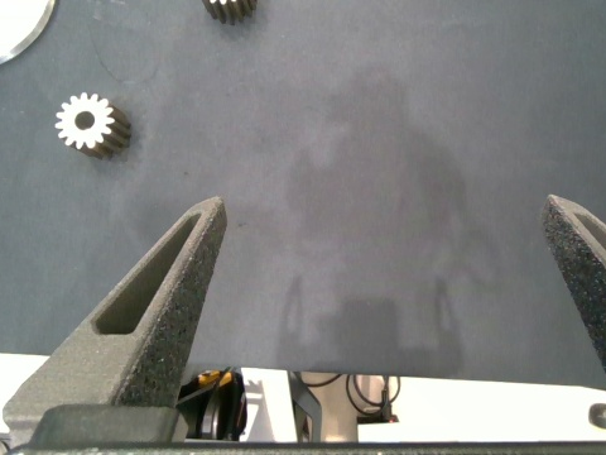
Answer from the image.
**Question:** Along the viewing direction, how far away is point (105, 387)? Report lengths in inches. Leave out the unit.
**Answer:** 2.7

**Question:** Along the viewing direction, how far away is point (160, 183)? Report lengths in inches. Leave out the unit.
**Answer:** 12.8

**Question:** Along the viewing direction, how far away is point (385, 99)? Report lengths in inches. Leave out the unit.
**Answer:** 12.4

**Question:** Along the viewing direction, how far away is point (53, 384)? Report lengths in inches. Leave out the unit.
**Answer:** 2.8

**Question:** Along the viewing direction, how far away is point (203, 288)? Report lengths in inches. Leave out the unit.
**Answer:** 4.4

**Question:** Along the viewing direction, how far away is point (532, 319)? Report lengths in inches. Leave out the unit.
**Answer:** 11.1

